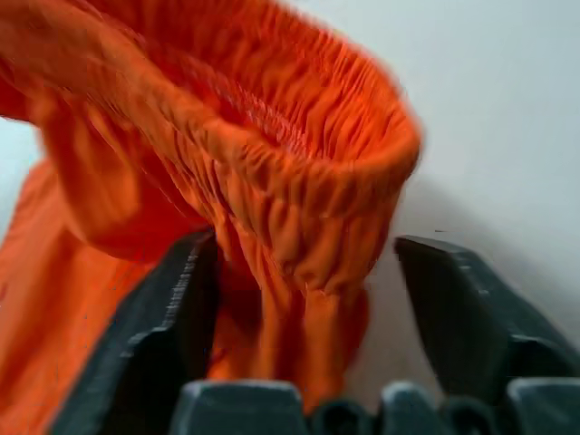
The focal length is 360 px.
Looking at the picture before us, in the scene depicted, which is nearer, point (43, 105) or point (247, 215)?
point (247, 215)

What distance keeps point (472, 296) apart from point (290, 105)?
0.072m

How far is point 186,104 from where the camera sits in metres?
0.070

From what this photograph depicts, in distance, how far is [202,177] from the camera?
7.9 cm

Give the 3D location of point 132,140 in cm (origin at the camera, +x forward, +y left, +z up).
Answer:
(10.0, 4.4, 2.1)

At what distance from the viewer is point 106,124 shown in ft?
0.336

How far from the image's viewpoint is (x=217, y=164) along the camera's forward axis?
7.0 centimetres

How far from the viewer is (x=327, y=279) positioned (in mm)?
73

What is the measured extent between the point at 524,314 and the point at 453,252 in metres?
0.018

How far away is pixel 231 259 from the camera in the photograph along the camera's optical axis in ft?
0.286

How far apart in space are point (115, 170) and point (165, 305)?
0.067m

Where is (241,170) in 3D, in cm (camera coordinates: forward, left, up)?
(6.5, 0.9, 0.8)

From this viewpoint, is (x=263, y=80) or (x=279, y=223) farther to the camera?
(x=263, y=80)

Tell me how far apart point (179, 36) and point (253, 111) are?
3.0cm

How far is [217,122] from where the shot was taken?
6.7 centimetres

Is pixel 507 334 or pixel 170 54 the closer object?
pixel 507 334

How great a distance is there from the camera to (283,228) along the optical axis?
6.8 cm

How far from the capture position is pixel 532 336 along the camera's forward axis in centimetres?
6.1

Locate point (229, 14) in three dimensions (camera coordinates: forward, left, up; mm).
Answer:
(105, 17, 59)

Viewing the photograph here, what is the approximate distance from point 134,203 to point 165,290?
0.190 ft

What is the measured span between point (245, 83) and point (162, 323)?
0.256 feet
